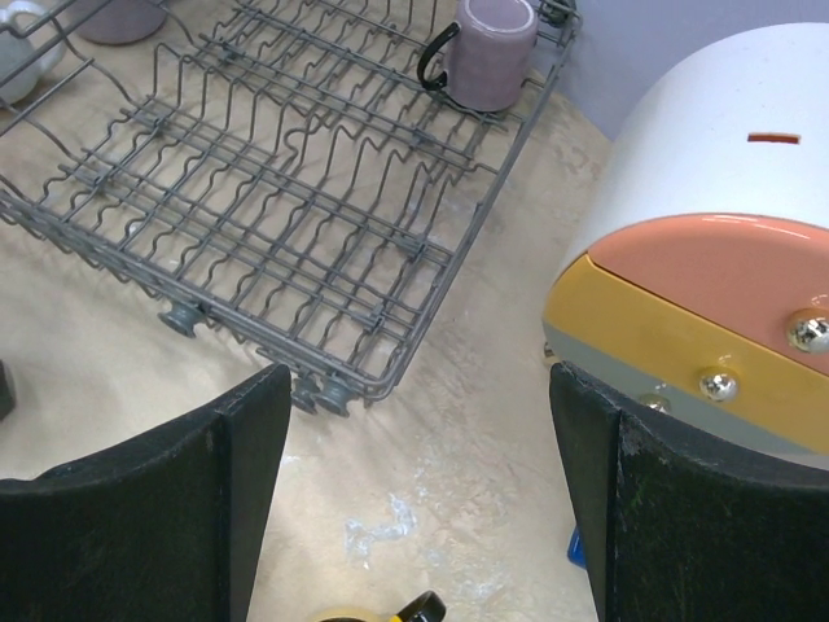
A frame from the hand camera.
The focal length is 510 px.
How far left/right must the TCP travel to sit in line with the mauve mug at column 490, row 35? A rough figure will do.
right by 6 centimetres
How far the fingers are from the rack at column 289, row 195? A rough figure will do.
39 centimetres
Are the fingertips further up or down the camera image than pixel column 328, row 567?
up
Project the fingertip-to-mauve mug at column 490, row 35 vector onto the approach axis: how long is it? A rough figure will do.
42 centimetres
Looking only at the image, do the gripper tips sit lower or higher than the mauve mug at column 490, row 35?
lower
